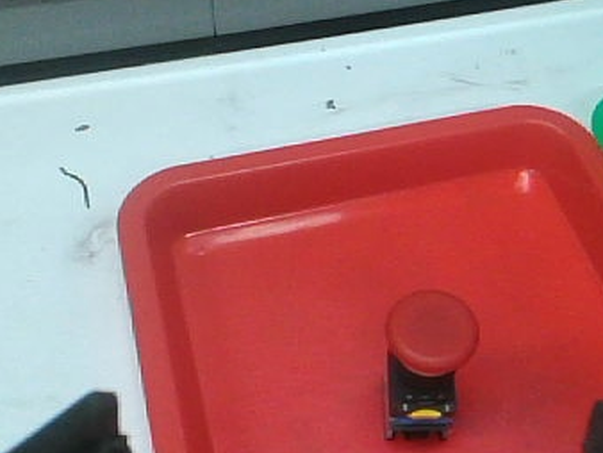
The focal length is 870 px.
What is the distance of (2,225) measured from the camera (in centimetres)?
48.6

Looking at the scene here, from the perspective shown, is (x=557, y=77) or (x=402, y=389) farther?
(x=557, y=77)

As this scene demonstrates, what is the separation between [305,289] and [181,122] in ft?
0.473

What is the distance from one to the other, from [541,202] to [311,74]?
0.555 feet

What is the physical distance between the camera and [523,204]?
1.605 ft

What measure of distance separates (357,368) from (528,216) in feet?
0.453

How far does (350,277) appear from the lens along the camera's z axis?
460 mm

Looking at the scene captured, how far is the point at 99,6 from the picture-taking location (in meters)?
0.527

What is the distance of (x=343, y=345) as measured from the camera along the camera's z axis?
0.434 metres

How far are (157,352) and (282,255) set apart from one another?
0.312ft

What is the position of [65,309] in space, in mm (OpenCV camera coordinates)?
(-118, 42, 451)

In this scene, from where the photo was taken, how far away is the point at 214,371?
0.426 meters

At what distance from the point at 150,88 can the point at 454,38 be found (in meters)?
0.199

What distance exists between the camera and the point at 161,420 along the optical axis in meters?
0.384

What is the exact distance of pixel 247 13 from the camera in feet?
1.829

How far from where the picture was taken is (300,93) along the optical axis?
1.803ft

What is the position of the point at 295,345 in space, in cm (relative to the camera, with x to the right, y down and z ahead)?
(-0.3, 5.9, 43.4)

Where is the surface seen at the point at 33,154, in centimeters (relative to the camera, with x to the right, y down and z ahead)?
(-15.3, -4.1, 51.9)

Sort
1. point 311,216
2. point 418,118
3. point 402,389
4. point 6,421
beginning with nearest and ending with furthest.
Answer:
point 402,389 < point 6,421 < point 311,216 < point 418,118

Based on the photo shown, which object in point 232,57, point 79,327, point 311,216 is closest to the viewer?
point 79,327

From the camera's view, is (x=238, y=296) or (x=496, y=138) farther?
(x=496, y=138)

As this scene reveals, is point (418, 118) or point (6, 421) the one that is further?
point (418, 118)

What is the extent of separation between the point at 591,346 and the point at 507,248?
71mm
